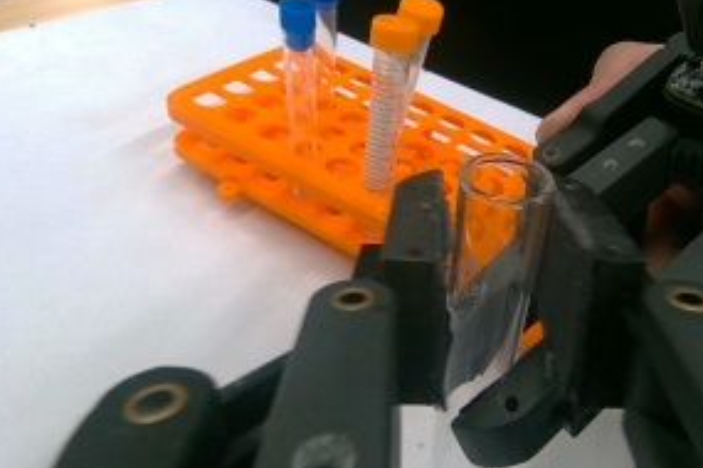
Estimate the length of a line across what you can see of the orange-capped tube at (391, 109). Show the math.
Physical size ~ 8.4 cm
Opposite edges: (388, 191), (395, 16)
Size in the image = sqrt((395 - 388)**2 + (191 - 16)**2) = 175 px
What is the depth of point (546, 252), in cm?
9.1
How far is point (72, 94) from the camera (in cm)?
35.1
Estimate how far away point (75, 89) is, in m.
0.356
